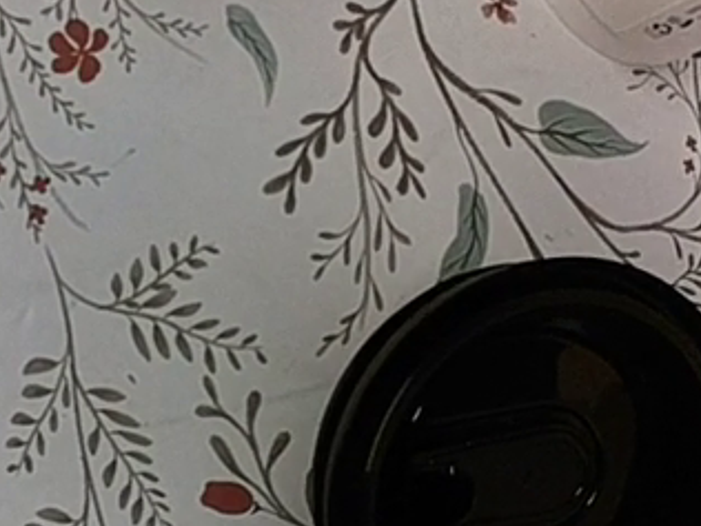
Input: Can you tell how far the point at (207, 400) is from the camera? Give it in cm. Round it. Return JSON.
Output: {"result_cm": 15}
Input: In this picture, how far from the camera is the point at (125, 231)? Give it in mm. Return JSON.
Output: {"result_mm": 152}
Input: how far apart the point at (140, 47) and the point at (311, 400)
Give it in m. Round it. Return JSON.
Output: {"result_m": 0.09}
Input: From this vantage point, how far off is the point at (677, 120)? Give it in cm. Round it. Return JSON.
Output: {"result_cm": 19}
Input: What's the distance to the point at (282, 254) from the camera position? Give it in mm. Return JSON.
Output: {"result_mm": 161}
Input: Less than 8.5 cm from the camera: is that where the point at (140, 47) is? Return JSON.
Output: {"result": false}
